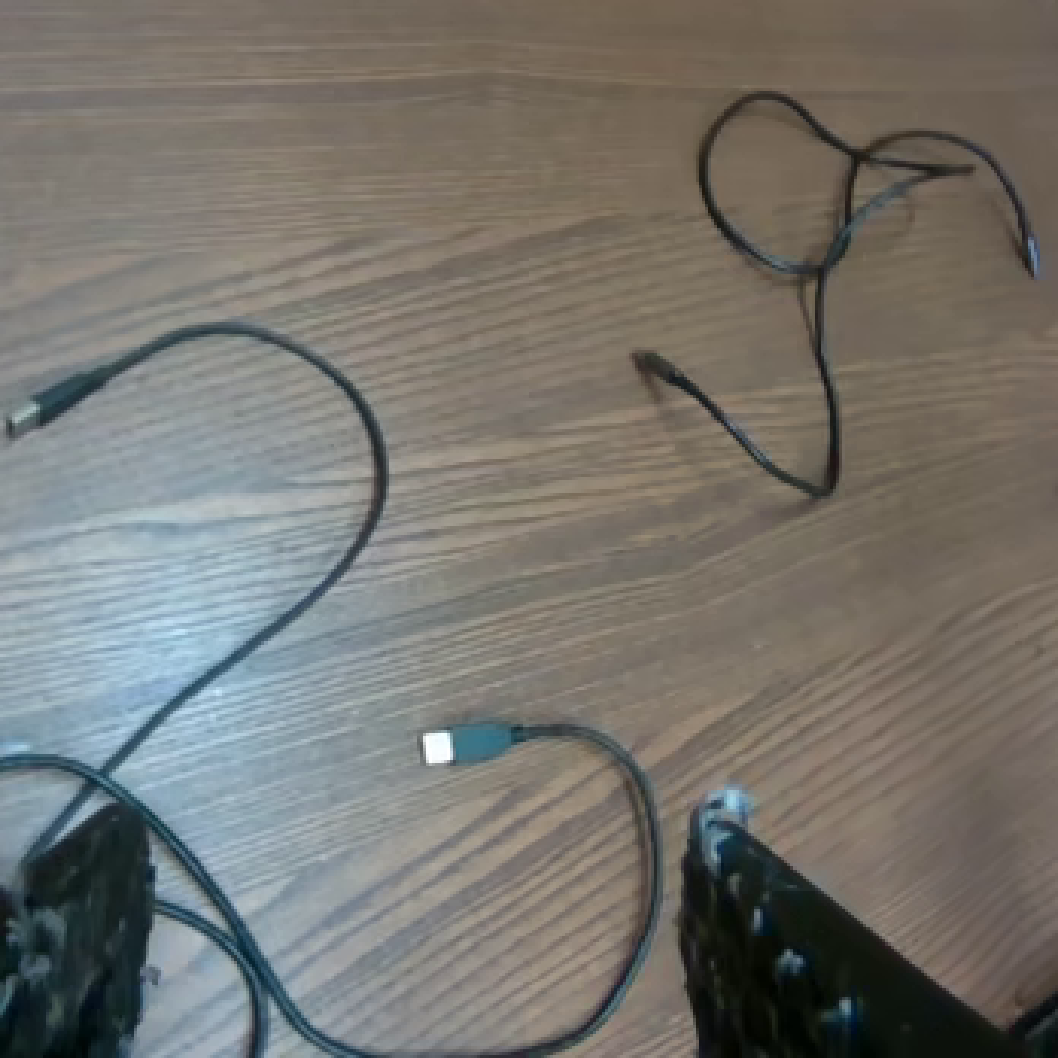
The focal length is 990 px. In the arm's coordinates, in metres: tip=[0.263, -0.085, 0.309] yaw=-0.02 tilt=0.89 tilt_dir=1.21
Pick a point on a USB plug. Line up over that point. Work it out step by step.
USB plug: at (472, 746)
Where the gripper would land: (103, 880)
Offset right in the image ~ 0.150 m
Offset up in the image ~ 0.059 m
Image right, in the arm's axes = (cos(yaw), sin(yaw)) = (cos(-0.02), sin(-0.02)) = (1.000, -0.020)
Image up, in the arm's axes = (-sin(yaw), cos(yaw)) = (0.020, 1.000)
Move = offset right * image right + offset up * image up = 0.150 * (1.000, -0.020) + 0.059 * (0.020, 1.000) = (0.151, 0.056) m
New position = tip + move = (0.263, -0.085) + (0.151, 0.056) = (0.414, -0.029) m
Length of the move = sqrt(0.151**2 + 0.056**2) = 0.161 m
Already lined up (within 0.02 m)? 0.161 >= 0.02, so no
